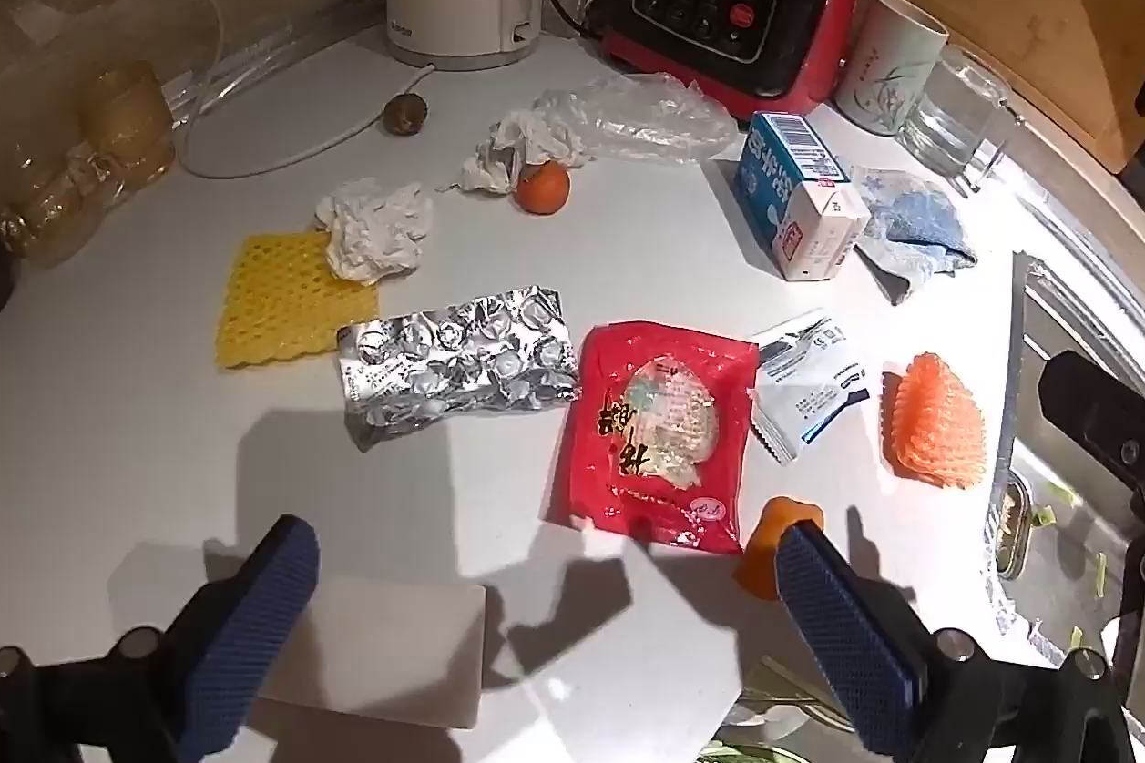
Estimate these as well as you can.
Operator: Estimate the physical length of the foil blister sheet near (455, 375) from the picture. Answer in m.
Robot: Around 0.122 m.
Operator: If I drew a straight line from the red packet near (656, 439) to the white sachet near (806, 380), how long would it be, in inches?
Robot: Around 3.7 in.
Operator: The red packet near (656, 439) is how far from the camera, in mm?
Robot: Around 275 mm.
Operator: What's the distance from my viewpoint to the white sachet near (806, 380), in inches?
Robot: Around 11.3 in.
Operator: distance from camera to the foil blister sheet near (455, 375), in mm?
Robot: Around 285 mm.
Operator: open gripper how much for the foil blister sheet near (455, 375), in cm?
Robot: Around 5.6 cm.
